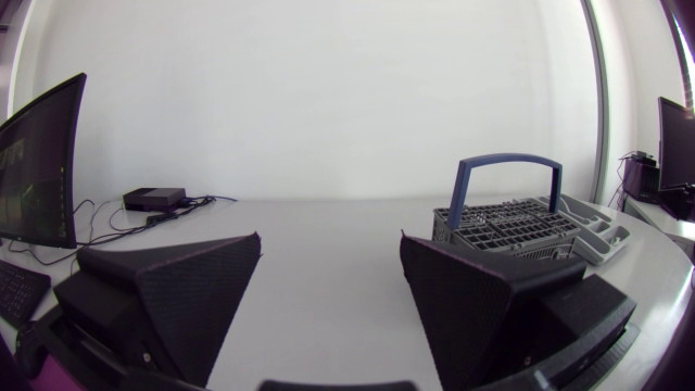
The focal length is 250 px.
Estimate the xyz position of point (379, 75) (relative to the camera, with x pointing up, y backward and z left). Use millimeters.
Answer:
(329, -740, -136)

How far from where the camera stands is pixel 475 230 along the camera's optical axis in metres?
0.279

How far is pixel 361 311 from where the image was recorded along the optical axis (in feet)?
1.013

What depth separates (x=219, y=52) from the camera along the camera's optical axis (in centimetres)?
70.8

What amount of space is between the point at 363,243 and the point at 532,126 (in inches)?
34.68

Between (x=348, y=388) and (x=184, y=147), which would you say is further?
(x=184, y=147)

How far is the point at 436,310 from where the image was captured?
0.069 metres

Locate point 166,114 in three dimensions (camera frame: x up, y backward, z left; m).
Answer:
(0.237, -0.747, 0.645)

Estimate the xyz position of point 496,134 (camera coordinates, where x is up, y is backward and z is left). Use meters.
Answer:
(0.164, -0.784, -0.604)

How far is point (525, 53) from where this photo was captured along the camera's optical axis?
709 mm

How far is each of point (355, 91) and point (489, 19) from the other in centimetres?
64.8

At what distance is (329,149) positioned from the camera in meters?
0.790

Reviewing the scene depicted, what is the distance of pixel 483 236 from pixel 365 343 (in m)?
0.196

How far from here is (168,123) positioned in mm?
754

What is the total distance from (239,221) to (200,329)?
2.062ft

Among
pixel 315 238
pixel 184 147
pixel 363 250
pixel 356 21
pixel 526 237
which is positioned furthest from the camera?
pixel 184 147

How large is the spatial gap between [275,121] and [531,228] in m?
0.738

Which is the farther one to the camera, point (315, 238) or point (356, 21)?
point (356, 21)

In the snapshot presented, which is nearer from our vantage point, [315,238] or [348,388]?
[348,388]

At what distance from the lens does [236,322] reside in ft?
0.897

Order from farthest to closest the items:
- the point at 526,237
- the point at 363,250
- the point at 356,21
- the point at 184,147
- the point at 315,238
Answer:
the point at 184,147, the point at 356,21, the point at 315,238, the point at 363,250, the point at 526,237

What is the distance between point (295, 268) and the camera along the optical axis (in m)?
0.419

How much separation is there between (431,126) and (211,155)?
76.9cm
